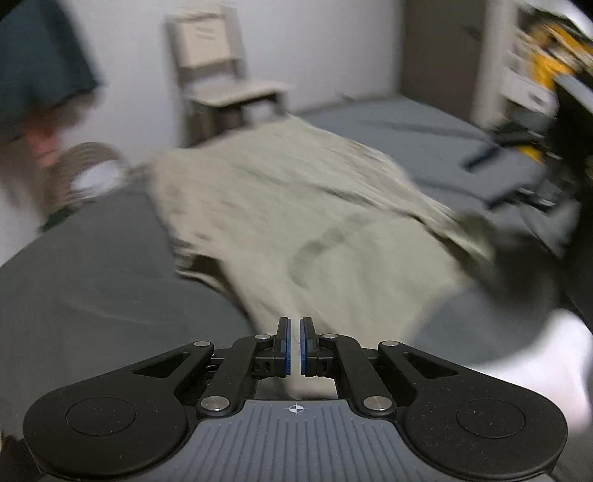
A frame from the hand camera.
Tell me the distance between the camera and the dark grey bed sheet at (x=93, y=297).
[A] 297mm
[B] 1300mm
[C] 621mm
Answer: A
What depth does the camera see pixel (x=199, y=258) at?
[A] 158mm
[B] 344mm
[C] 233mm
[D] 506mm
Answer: B
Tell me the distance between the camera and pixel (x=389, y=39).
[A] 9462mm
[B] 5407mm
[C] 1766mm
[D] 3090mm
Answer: C
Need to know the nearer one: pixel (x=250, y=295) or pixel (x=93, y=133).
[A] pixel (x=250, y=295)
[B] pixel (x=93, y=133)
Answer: A
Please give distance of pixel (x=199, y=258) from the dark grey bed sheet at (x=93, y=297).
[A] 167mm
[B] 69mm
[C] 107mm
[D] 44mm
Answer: A
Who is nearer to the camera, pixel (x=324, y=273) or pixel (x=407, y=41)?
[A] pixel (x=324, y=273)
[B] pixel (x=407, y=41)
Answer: A
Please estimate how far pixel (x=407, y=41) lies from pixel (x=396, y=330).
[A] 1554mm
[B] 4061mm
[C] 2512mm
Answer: C
